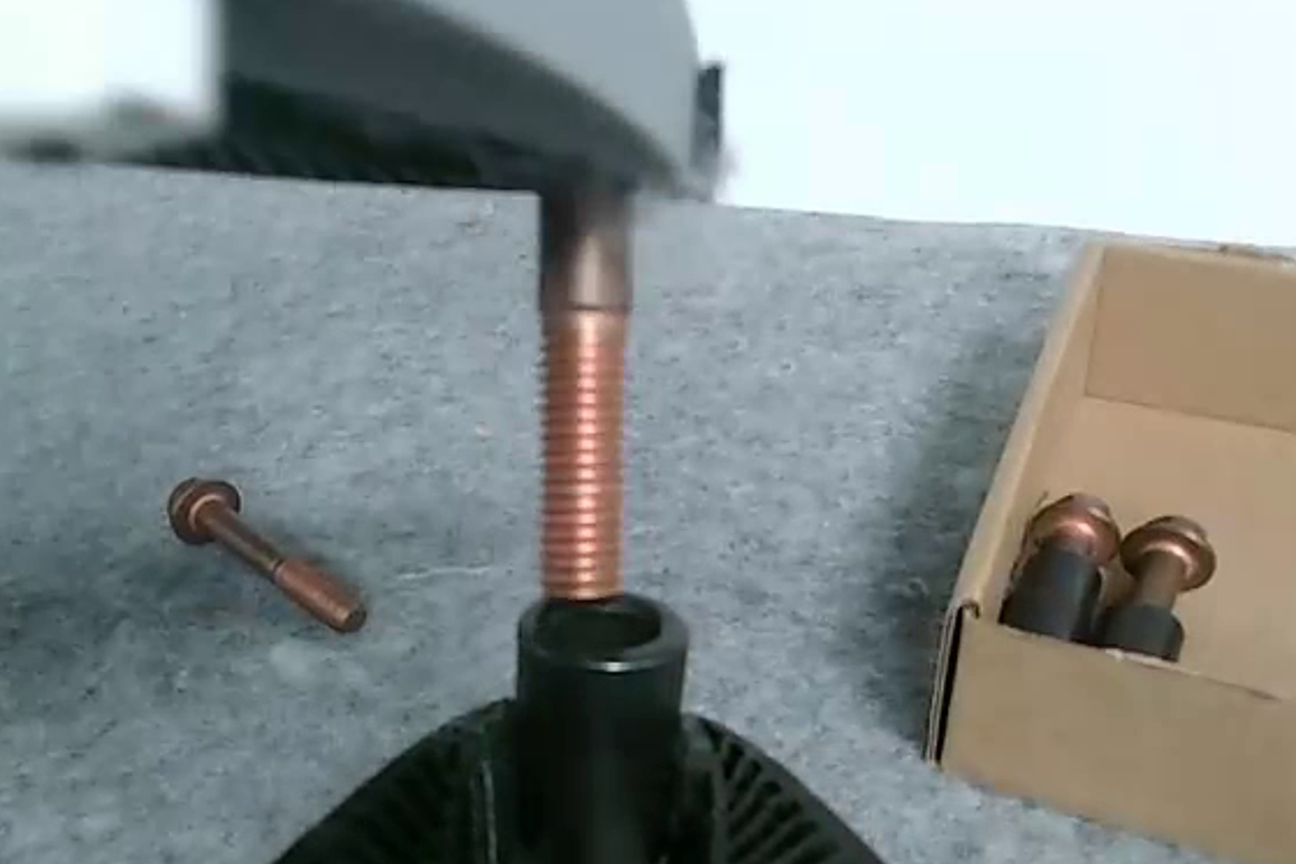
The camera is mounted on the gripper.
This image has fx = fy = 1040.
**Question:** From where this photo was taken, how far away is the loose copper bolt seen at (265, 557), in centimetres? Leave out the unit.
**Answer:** 26.8

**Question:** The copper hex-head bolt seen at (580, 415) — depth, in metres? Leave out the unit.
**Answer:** 0.112

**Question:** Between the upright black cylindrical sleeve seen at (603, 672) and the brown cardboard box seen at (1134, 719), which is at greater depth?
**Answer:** brown cardboard box

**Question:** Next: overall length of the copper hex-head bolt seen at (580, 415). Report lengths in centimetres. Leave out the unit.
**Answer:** 4.2

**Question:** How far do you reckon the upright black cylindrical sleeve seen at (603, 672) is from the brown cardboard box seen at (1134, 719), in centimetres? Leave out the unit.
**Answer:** 12.0

